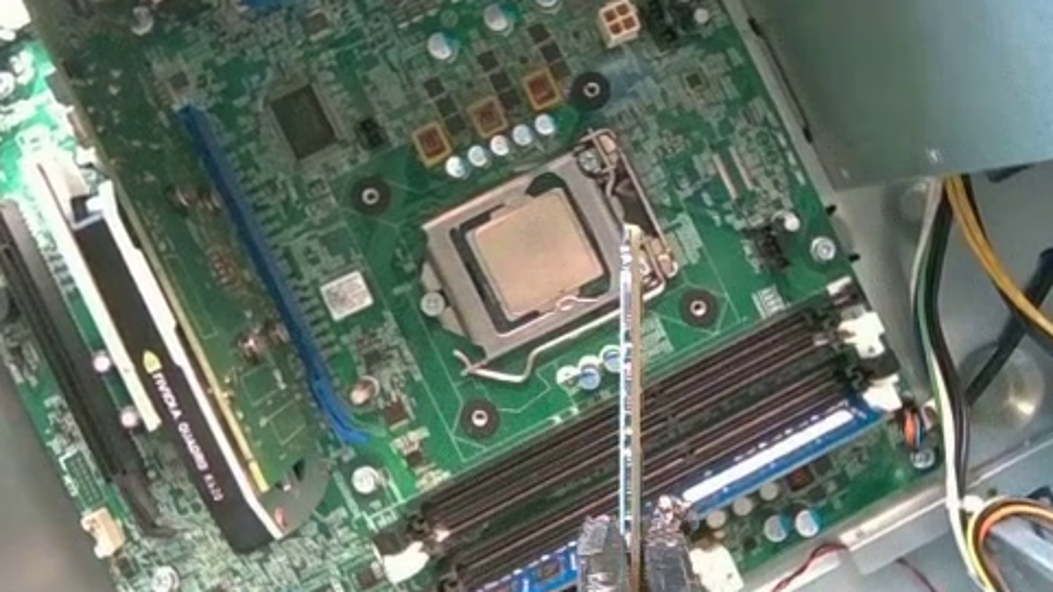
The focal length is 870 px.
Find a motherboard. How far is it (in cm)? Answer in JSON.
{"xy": [287, 221], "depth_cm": 26.3}
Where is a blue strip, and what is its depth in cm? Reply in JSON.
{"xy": [195, 123], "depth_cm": 25.3}
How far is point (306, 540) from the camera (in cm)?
26.1
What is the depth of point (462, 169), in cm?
25.9
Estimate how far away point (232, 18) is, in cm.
26.3
